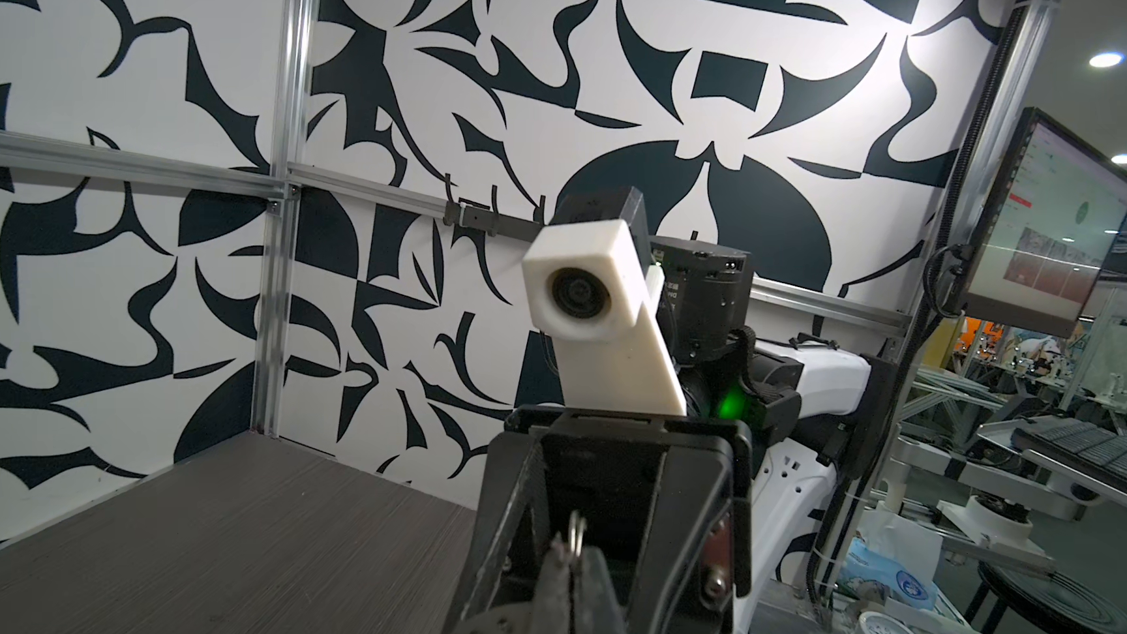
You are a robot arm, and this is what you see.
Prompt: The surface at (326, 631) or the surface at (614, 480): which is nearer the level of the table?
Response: surface at (326, 631)

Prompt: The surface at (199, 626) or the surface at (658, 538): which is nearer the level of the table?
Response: surface at (199, 626)

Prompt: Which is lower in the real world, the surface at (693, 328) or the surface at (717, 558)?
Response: surface at (717, 558)

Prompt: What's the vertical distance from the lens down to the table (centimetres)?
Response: 45.6

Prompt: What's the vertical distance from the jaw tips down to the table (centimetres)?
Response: 38.8

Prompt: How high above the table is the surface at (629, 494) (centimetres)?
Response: 37.1

